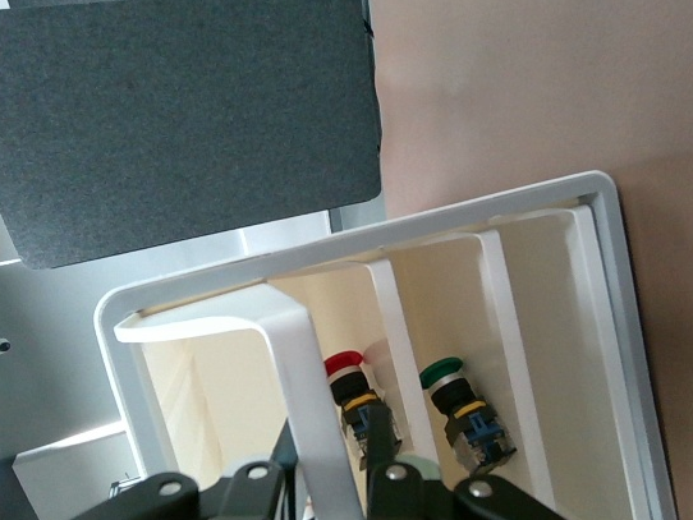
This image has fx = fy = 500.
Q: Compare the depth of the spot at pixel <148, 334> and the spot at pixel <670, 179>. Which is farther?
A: The spot at pixel <670, 179>.
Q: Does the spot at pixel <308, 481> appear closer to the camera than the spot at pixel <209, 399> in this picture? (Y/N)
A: Y.
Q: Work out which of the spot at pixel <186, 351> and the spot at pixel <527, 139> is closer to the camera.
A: The spot at pixel <186, 351>, it seems.
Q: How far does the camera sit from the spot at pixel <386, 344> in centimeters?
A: I'd say 27.1 centimetres.
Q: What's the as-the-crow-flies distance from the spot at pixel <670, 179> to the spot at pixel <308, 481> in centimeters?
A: ~24.6 centimetres
